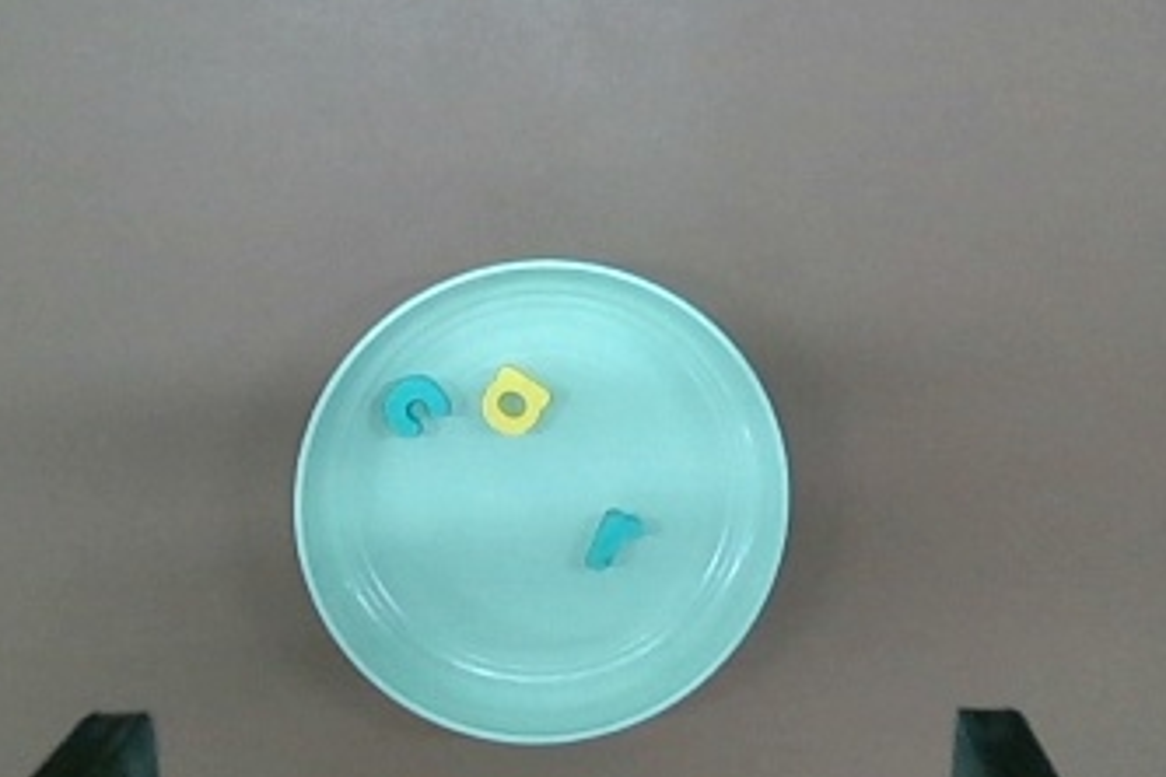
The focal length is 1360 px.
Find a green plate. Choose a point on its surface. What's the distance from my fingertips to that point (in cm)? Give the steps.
Where the fingertips would meet: at (559, 741), depth ≈ 16.4 cm
Green plate: at (467, 582), depth ≈ 56.4 cm
Ahead = object depth − fingertip depth = 56.4 − 16.4 = 40.0 cm
Right of the fingertips ≈ -6.3 cm
Down from the fingertips ≈ 8.5 cm
Distance = √(ahead² + right² + down²) = √(40.0² + (-6.3)² + 8.5²) = 41.4 cm
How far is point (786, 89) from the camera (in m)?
0.570
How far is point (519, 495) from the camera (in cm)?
56.4
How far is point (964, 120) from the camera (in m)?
0.578
